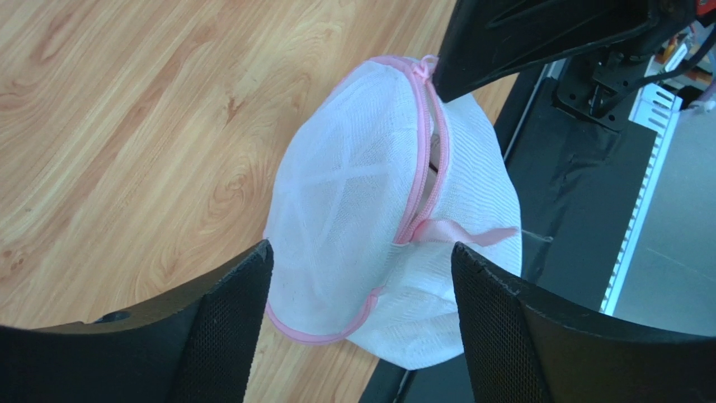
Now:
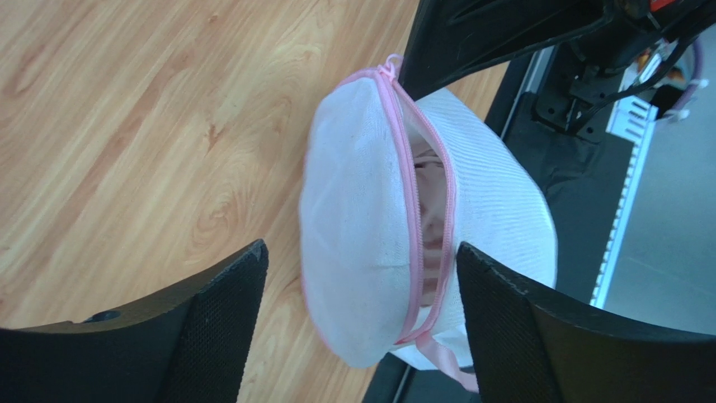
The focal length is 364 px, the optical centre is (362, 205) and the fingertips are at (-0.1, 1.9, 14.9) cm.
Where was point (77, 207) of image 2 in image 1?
[97, 173]
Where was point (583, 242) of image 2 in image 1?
[600, 230]
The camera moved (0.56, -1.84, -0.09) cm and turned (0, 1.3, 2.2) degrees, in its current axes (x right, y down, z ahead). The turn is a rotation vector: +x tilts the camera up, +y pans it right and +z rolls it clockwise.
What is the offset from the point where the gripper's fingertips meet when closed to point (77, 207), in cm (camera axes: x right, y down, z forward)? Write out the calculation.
Match in image 1: (97, 173)
Lens distortion: small
Corrected for the turn = (97, 173) rotated by (0, -1.3, -2.2) degrees = (83, 183)
Shift in y = 183 - 207 = -24 px
Pixels from centre = 183 - 205 = -22 px
Depth = (focal length * move down - pixels from centre * move ahead) / shift = (364 * (-1.84) - (-22) * (-0.09)) / (-24) = (-669.76 - 1.98) / (-24) = -671.74 / (-24) = 28.0 cm
Right of the camera ~ -22.3 cm
Down from the camera ~ 0.2 cm
From the fingertips = (right, down, depth) - fingertips = (-22.3, 0.2, 28.0) - (-0.1, 1.9, 14.9) = (-22.2, -1.7, 13.1) cm
Between the fingers? no
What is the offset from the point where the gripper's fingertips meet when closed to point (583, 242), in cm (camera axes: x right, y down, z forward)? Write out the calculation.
Match in image 1: (600, 230)
Lens distortion: small
Corrected for the turn = (600, 230) rotated by (0, -1.3, -2.2) degrees = (589, 221)
Shift in y = 221 - 242 = -21 px
Pixels from centre = 221 - 205 = 16 px
Depth = (focal length * move down - pixels from centre * move ahead) / shift = (364 * (-1.84) - 16 * (-0.09)) / (-21) = (-669.76 - (-1.44)) / (-21) = -668.32 / (-21) = 31.8 cm
Right of the camera = (x - centre x) * depth / focal length = (583 - 362) * 31.8 / 364 = 19.3 cm
Down from the camera = (y - centre y) * depth / focal length = (242 - 205) * 31.8 / 364 = 3.2 cm
From the fingertips = (right, down, depth) - fingertips = (19.3, 3.2, 31.8) - (-0.1, 1.9, 14.9) = (19.4, 1.3, 16.9) cm
Between the fingers? no
